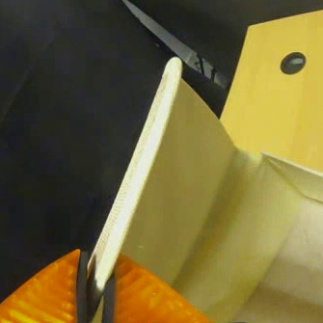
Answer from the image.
Find the depth of the table at (317,123). Report lengths in millimetres.

About 489 millimeters

Find the depth of the spot at (310,34). Report lengths in millimetres.

About 563 millimeters

Please tell me the depth of the spot at (30,211) as seen from the camera. Report lengths in millimetres.

About 808 millimeters

i need the depth for the spot at (302,50)
Report lengths in millimetres.

About 570 millimeters

What's the distance from my viewpoint to the spot at (126,55)? Report lengths in millimetres.

About 870 millimeters

The spot at (321,37) is how far from the camera? Report lengths in millimetres.

About 540 millimeters

Depth check: is the spot at (15,254) in front of the spot at (292,36) from the camera's point of view? (Y/N)

N

